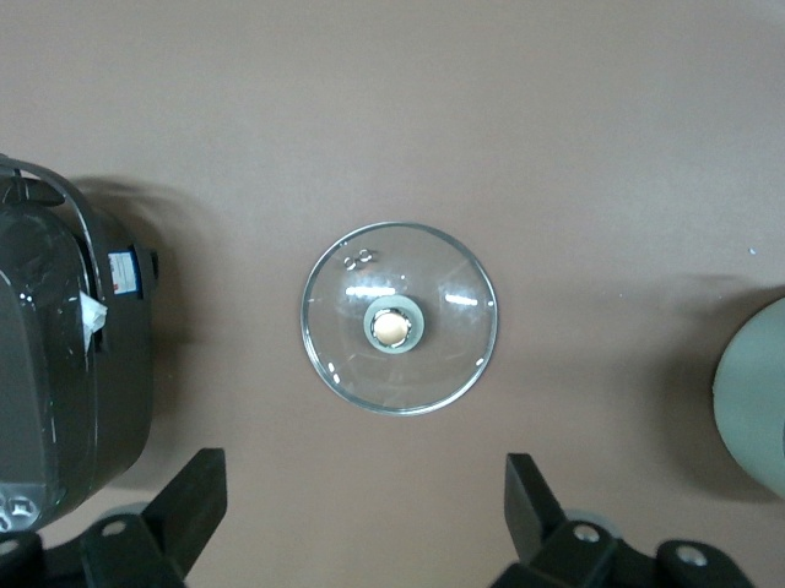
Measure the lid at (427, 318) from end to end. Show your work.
Real size ≈ 24.0 cm
Edge pixels: (302, 318), (497, 318)
Apparent size = 497 - 302 = 195 px
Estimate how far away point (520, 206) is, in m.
0.558
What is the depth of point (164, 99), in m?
0.583
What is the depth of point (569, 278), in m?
0.563
